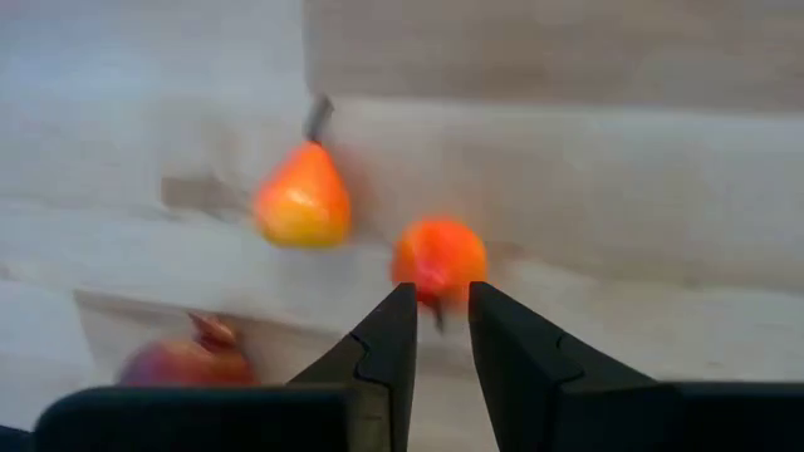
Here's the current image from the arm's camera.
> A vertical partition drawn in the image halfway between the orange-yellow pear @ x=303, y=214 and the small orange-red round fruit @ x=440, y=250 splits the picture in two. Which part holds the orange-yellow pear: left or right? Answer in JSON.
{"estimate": "left"}
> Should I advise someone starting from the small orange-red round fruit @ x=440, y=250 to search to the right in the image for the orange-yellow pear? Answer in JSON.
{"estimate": "no"}
